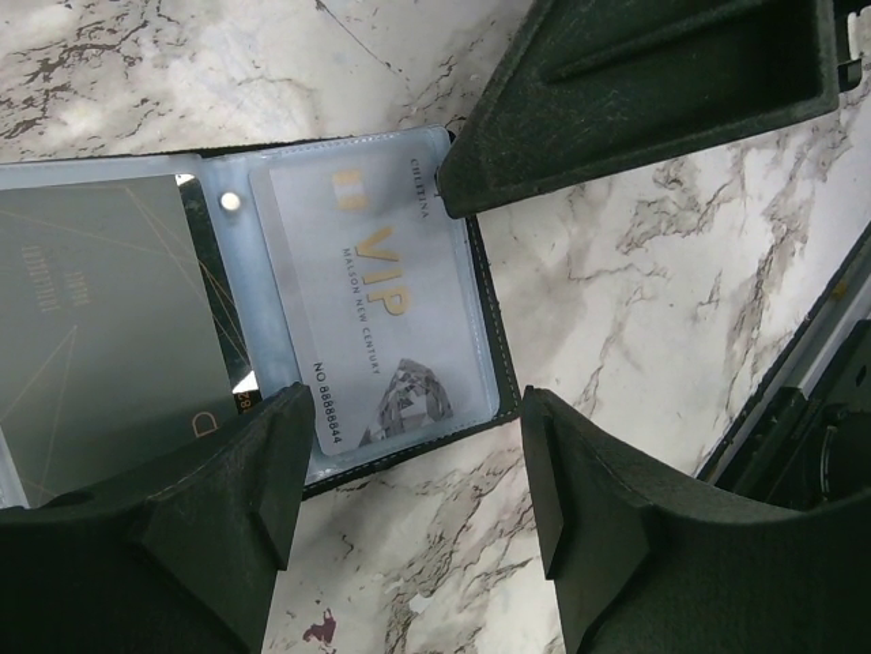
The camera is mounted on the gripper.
### Tell me how long the pale VIP card near 361,244 is, end to end.
~89 mm

### Before I do anything, I need to know how wide the pale VIP card near 361,244 is.
~57 mm

### Tell me the distance between the card holder near 255,271 and the pale VIP card near 361,244.
~32 mm

